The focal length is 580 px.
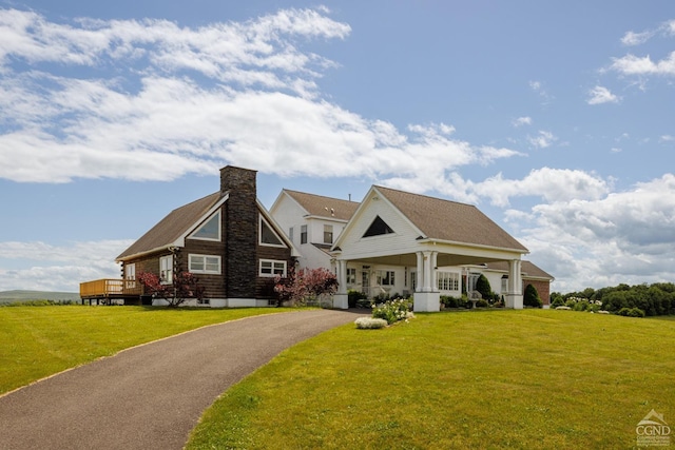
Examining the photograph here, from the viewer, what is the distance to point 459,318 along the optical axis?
1095 inches

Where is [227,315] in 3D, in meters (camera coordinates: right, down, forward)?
(-5.42, 4.46, 28.77)

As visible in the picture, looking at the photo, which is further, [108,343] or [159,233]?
[159,233]

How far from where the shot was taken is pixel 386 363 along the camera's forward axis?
1638 centimetres

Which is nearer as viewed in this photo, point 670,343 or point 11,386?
point 11,386

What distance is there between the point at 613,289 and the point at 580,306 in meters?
21.9

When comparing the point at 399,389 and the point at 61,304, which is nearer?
the point at 399,389

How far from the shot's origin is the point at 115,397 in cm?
1397

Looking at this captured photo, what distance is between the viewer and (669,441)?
35.7 ft

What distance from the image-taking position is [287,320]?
26422 mm

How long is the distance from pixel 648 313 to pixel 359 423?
55363mm

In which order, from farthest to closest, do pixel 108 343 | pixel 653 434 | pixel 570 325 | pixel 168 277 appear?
pixel 168 277, pixel 570 325, pixel 108 343, pixel 653 434

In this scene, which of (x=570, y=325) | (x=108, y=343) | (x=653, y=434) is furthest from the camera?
(x=570, y=325)

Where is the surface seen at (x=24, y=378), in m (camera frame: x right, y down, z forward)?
(-8.32, 4.10, 15.55)

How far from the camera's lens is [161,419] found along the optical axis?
41.0 ft

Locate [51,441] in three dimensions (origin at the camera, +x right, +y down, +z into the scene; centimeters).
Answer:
(-561, 424, 1146)

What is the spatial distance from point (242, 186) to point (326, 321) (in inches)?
608

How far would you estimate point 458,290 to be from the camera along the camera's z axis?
47656 millimetres

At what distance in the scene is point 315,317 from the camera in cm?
2842

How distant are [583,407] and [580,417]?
63 cm

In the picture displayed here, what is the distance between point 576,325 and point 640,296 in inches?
1434

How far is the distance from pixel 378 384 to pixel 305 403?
204 cm

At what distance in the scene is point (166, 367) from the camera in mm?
16688
